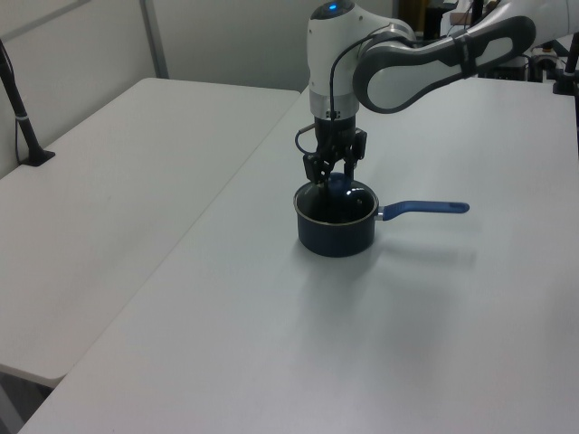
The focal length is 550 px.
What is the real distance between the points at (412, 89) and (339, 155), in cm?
25.6
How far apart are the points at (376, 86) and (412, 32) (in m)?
0.149
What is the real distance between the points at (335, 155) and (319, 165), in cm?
4.0
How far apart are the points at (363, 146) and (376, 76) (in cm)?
27.8
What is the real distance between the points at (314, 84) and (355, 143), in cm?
18.9
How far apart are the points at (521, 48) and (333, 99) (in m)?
0.292
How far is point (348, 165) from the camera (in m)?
1.083
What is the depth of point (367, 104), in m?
0.838
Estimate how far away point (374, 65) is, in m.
0.794
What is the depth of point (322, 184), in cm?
105.2
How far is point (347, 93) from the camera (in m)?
0.914
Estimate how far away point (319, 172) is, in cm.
105.1
